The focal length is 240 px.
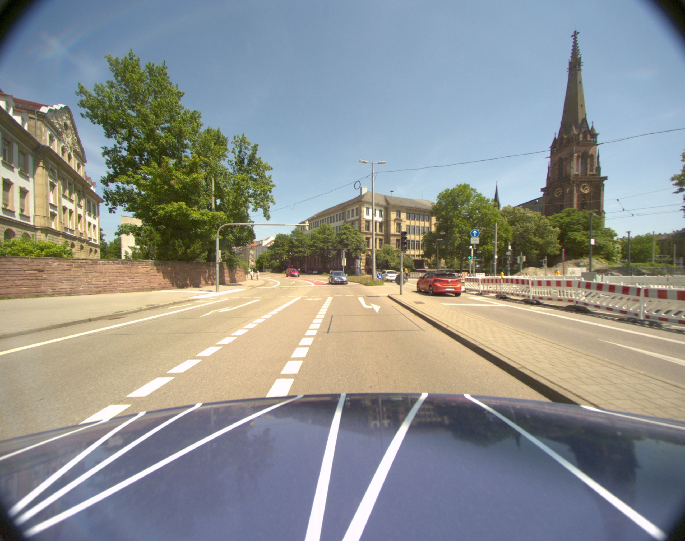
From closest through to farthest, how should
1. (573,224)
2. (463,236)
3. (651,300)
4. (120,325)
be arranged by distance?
(651,300), (120,325), (463,236), (573,224)

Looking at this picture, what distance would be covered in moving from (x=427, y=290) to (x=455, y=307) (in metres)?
4.51

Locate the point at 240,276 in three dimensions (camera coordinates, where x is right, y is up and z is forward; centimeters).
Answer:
(-1327, -41, 3089)

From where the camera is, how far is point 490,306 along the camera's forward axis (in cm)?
1093

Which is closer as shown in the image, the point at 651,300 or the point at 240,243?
the point at 651,300

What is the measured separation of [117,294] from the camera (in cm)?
1614

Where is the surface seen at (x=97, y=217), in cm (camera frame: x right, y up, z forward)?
(-4841, 1087, 4734)

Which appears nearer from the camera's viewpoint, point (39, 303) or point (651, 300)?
point (651, 300)

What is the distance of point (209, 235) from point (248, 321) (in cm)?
1637

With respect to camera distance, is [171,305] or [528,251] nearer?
[171,305]

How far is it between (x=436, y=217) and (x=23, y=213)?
6790 cm

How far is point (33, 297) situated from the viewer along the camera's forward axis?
13032mm

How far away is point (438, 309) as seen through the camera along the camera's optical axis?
28.8 feet

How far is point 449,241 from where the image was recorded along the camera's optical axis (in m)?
53.6

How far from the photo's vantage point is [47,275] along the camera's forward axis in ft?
44.1

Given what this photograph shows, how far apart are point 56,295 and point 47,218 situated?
77.9ft

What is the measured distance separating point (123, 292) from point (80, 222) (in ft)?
116

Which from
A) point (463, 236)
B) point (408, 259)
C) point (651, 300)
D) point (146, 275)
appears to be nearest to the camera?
point (651, 300)

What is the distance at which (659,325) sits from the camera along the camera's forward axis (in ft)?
21.4

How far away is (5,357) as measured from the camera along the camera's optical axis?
507 cm

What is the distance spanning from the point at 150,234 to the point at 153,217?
340 cm

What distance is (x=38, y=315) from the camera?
9049 mm

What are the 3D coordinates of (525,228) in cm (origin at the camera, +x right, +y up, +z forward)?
(3858, 940, 5109)
